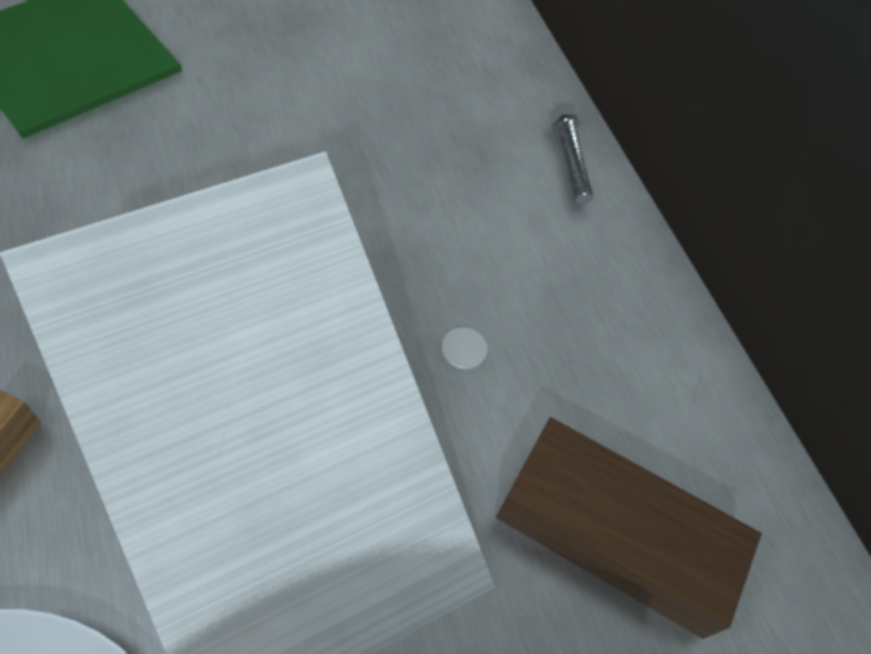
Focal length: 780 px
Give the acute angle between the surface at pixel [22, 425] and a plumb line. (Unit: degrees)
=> 0
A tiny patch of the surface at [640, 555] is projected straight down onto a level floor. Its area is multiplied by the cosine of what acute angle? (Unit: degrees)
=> 0
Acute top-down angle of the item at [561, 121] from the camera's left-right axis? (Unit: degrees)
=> 84
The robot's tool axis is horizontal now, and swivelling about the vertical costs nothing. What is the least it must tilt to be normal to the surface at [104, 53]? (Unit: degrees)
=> 90
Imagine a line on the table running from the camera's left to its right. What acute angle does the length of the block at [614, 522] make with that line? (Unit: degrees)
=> 30
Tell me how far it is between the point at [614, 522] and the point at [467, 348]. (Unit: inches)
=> 4
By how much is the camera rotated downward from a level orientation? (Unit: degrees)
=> 59
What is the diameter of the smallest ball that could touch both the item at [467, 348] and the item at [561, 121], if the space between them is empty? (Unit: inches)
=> 4
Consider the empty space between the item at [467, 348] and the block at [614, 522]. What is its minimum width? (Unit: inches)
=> 2
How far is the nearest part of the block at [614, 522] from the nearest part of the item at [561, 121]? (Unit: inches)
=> 6
